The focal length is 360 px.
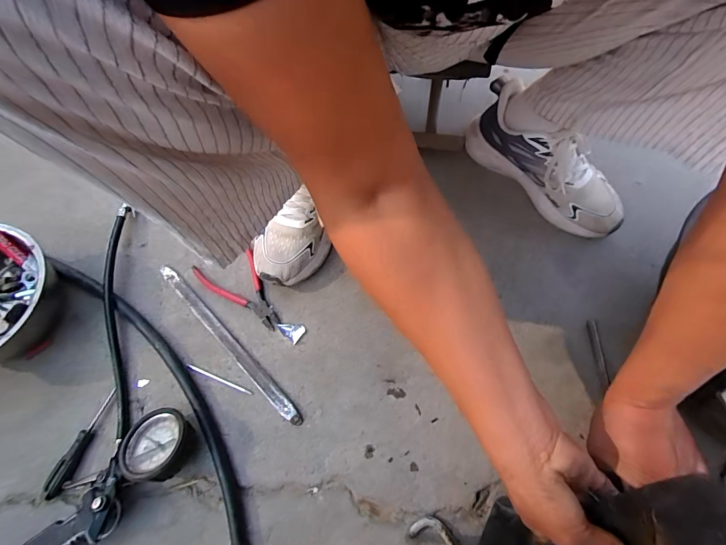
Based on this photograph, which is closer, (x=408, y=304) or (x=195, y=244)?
(x=408, y=304)

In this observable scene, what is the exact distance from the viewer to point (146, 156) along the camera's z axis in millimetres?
220

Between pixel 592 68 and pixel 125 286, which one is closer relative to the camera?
pixel 592 68

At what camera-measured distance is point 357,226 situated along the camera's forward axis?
9.33 inches

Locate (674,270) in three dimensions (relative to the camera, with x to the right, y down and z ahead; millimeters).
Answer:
(224, -2, 260)

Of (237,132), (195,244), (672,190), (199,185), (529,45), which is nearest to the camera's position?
(237,132)

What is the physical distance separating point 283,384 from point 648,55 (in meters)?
0.507

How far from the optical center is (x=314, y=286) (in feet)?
1.678

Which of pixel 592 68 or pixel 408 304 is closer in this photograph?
pixel 408 304

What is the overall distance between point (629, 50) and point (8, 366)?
0.761m

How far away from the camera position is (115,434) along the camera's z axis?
1.424 ft

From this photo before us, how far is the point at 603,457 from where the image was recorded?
1.085 ft

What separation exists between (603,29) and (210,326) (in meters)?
0.531

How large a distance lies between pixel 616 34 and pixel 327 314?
0.423 metres

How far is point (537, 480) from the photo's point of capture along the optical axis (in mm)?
268

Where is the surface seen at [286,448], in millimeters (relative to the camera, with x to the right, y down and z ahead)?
(-91, 209, 431)

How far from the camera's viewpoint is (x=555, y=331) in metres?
0.482

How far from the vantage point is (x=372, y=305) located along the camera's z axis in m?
0.496

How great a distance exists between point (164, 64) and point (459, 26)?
0.522ft

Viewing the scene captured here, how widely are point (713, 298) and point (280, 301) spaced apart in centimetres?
43.2

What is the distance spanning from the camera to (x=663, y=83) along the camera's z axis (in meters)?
0.335

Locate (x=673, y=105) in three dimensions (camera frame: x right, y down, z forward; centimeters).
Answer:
(31.3, -16.9, 36.5)

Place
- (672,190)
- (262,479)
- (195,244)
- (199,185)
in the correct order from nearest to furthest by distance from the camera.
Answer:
1. (199,185)
2. (195,244)
3. (262,479)
4. (672,190)
